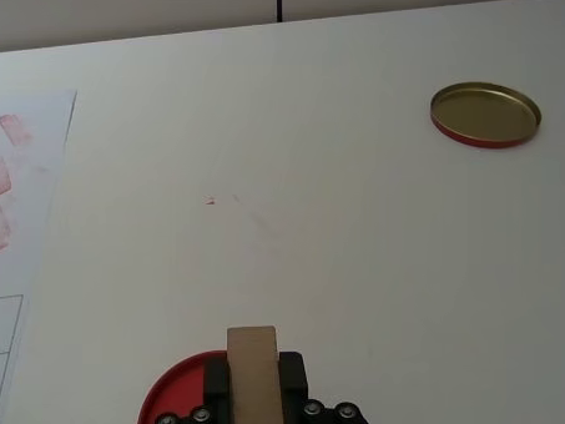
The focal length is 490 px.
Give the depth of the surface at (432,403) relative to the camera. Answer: approx. 20.3cm
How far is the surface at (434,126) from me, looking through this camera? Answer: approx. 33.4cm
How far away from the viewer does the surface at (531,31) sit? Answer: approx. 41.1cm
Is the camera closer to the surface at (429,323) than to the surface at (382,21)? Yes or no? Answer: yes
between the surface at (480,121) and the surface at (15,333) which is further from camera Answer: the surface at (480,121)
